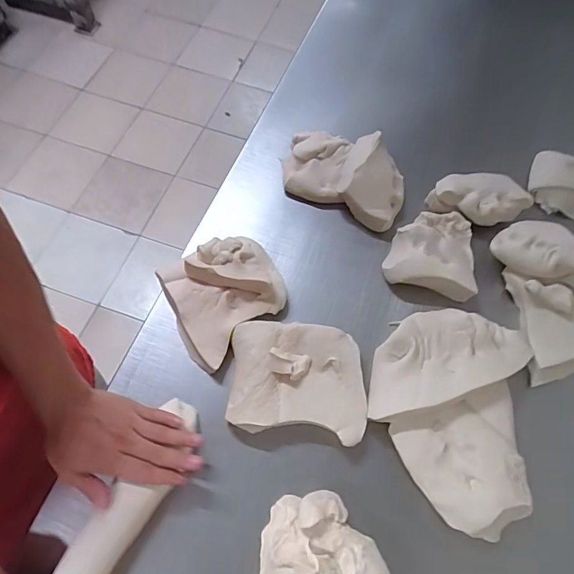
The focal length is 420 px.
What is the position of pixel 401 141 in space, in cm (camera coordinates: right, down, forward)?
(38.5, -48.9, 141.2)

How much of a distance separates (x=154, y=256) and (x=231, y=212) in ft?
3.23

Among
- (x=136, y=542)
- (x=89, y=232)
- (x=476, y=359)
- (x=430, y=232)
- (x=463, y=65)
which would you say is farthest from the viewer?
(x=89, y=232)

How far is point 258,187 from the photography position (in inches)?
25.83

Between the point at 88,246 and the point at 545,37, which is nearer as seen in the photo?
the point at 545,37

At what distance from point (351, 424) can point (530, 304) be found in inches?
11.30

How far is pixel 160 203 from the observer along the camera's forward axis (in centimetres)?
166.4

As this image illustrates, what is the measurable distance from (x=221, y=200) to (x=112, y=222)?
3.688ft

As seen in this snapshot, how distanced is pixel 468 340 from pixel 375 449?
17.2 centimetres

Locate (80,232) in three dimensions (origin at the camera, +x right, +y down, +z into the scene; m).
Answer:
(-0.803, -0.211, 1.629)

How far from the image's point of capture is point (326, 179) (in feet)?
2.03

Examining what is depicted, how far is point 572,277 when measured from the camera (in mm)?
539

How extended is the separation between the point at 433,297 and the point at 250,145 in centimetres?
37.3

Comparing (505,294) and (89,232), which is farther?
(89,232)

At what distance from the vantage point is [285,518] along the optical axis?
1.424ft

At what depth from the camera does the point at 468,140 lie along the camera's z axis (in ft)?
4.29

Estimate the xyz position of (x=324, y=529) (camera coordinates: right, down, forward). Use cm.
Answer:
(3.8, 24.4, 42.3)

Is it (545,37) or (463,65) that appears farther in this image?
(463,65)

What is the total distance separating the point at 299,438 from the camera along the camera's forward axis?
19.47 inches

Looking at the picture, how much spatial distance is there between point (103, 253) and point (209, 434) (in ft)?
4.28

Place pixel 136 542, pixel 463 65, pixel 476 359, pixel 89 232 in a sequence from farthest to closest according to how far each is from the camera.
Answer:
pixel 89 232
pixel 463 65
pixel 476 359
pixel 136 542

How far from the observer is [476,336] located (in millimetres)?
513

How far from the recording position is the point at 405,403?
481mm
